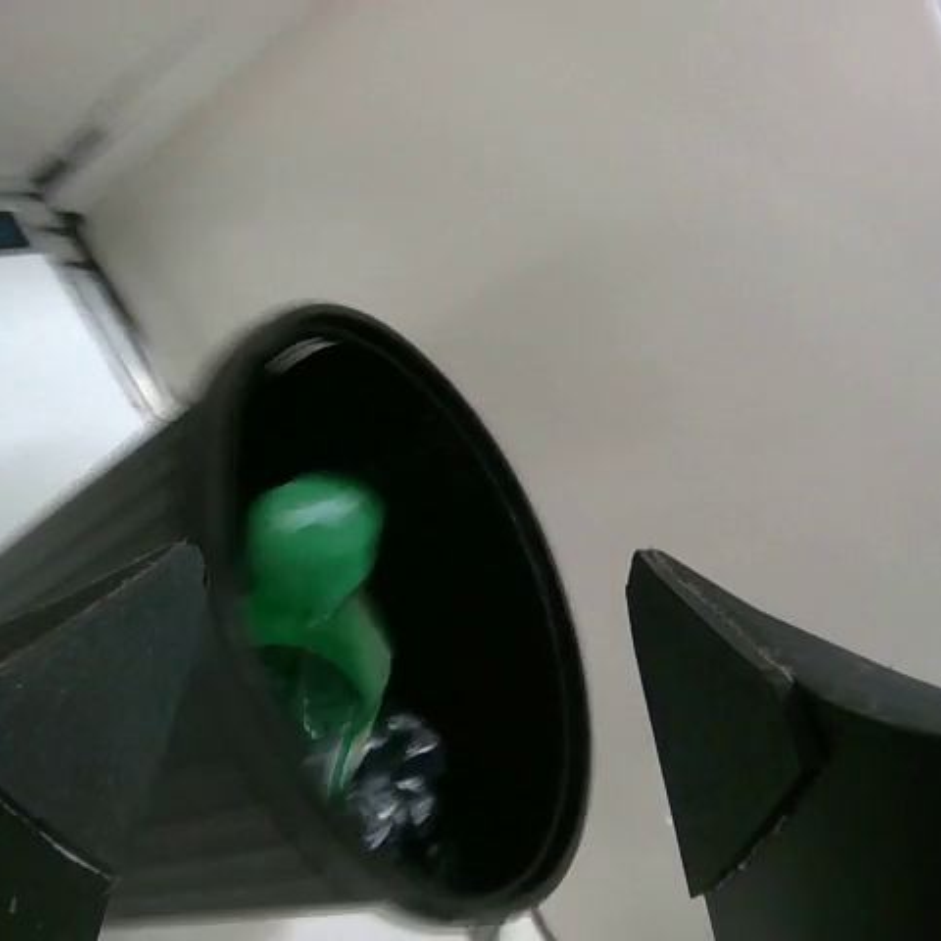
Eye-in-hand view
Find the depth of the bin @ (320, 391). Report lengths in meters.
Answer:
The camera sees the bin at a depth of 0.361 m.
The bin, left of the hand or right of it?
Answer:
In the photo, the bin is found to the left of the gripper.
